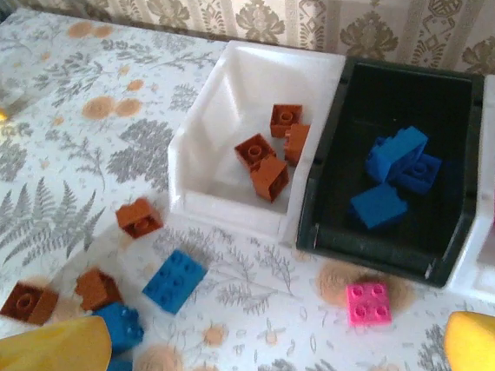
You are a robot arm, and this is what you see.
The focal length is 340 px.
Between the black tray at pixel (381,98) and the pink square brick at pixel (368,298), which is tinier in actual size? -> pink square brick
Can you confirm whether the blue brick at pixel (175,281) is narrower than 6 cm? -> Yes.
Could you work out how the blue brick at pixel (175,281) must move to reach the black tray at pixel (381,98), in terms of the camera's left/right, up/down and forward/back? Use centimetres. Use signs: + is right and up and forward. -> (19.2, 17.1, 4.3)
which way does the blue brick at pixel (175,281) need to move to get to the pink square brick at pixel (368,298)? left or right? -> right
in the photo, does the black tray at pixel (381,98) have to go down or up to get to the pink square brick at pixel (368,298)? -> down
